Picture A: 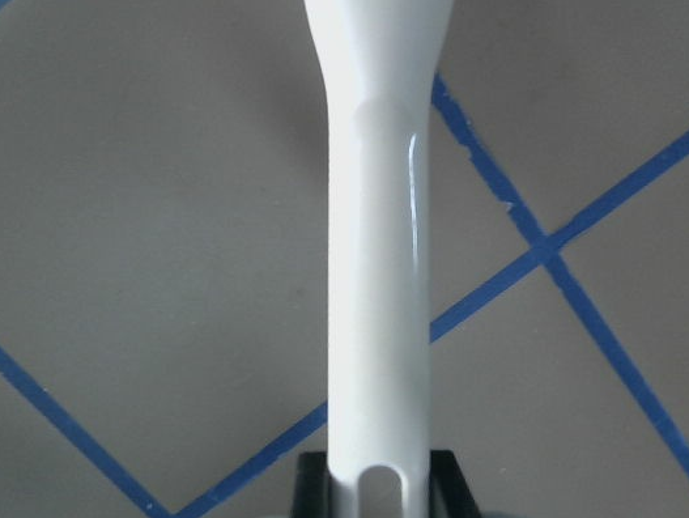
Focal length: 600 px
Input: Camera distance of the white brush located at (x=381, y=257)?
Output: Approximately 140mm.
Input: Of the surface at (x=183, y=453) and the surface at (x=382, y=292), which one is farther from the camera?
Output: Probably the surface at (x=183, y=453).
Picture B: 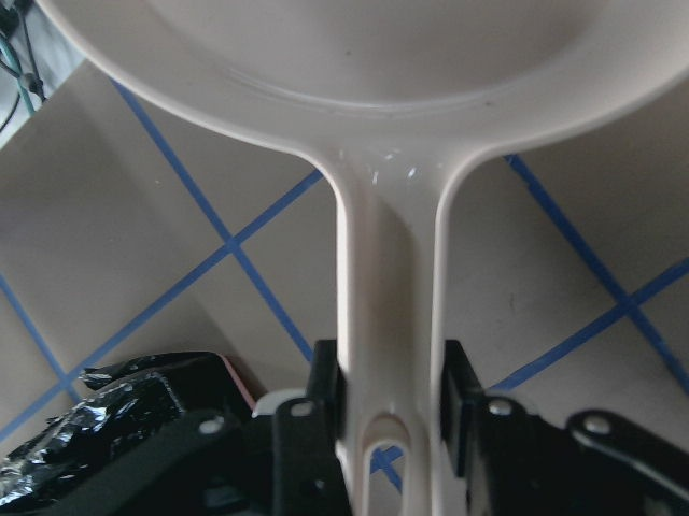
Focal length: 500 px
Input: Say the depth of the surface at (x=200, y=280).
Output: 461mm.
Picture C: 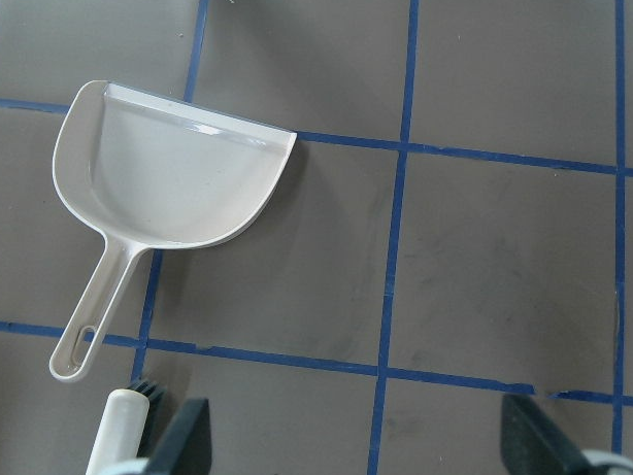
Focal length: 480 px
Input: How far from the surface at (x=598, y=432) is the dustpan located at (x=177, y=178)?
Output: Straight line: 499mm.
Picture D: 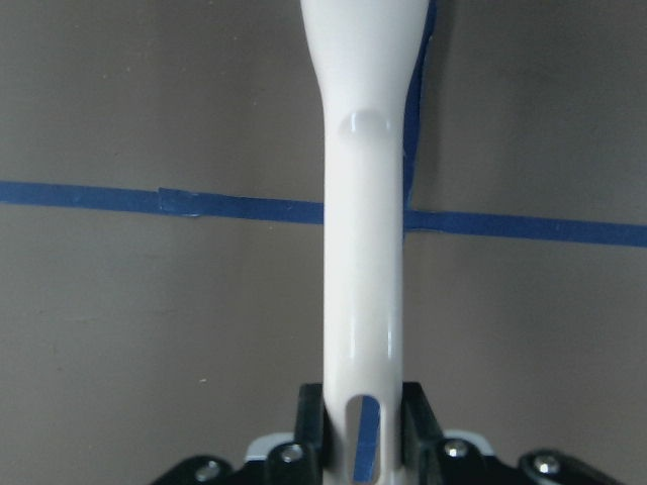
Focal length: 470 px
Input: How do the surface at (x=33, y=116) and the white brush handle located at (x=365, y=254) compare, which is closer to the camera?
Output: Should be the white brush handle located at (x=365, y=254).
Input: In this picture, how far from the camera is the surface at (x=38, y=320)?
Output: Estimated at 219mm.
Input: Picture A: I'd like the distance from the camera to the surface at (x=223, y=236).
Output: 282mm or so.
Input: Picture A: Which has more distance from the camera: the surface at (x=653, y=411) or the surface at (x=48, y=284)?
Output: The surface at (x=653, y=411), I'd say.
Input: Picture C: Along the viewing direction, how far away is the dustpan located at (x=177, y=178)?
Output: That's 510mm.
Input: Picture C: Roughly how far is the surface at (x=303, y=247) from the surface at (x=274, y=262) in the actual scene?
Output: I'd say 34mm.
